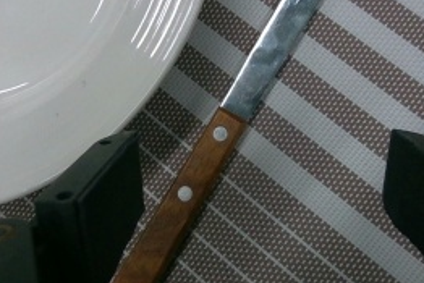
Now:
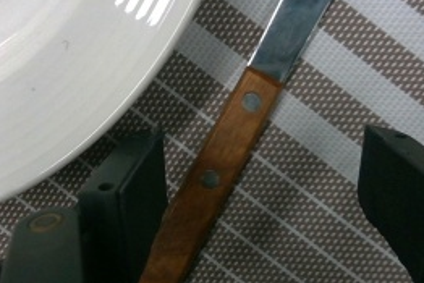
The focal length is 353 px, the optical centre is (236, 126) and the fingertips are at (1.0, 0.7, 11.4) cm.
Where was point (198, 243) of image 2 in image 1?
[172, 247]
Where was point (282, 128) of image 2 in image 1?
[246, 157]
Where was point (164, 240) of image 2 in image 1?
[145, 242]
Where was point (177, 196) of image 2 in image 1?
[158, 208]
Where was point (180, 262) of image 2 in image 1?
[157, 263]
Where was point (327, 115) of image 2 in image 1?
[283, 148]
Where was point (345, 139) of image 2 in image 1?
[298, 168]
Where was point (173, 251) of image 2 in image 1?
[152, 252]
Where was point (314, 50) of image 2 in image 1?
[274, 97]
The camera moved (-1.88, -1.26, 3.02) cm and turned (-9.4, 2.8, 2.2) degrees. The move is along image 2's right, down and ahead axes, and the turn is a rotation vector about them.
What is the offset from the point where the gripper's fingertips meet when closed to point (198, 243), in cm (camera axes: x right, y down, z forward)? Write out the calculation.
Same point in image 1: (172, 247)
Lens distortion: small
Corrected for the turn = (172, 247) rotated by (9.4, -2.8, -2.2) degrees = (161, 189)
Disparity in y = 189 - 243 = -54 px
Pixels from centre = 189 - 126 = 63 px
Depth = (focal length · move down - pixels from centre · move ahead) / disparity = (353 · (-1.26) - 63 · 3.02) / (-54) = (-444.78 - 190.26) / (-54) = -635.04 / (-54) = 11.8 cm
Right of the camera = (x - centre x) · depth / focal length = (198 - 236) · 11.8 / 353 = -1.3 cm
Down from the camera = (y - centre y) · depth / focal length = (243 - 126) · 11.8 / 353 = 3.9 cm
From the fingertips = (right, down, depth) - fingertips = (-1.3, 3.9, 11.8) - (1.0, 0.7, 11.4) = (-2.3, 3.2, 0.4) cm
Would the fingertips close on that exact spot? no
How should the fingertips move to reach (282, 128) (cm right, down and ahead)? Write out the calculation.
Same point in image 1: (246, 157)
Lens distortion: small
Corrected for the turn = (246, 157) rotated by (9.4, -2.8, -2.2) degrees = (229, 99)
Disparity in x = 229 - 282 = -53 px
Pixels from centre = 229 - 236 = -7 px
Depth = (focal length · move right - pixels from centre · move ahead) / disparity = (353 · (-1.88) - (-7) · 3.02) / (-53) = (-663.64 - (-21.14)) / (-53) = -642.5 / (-53) = 12.1 cm
Right of the camera = (x - centre x) · depth / focal length = (282 - 236) · 12.1 / 353 = 1.6 cm
Down from the camera = (y - centre y) · depth / focal length = (128 - 126) · 12.1 / 353 = 0.1 cm
From the fingertips = (right, down, depth) - fingertips = (1.6, 0.1, 12.1) - (1.0, 0.7, 11.4) = (0.6, -0.6, 0.7) cm
Would the fingertips close on that exact spot? maybe
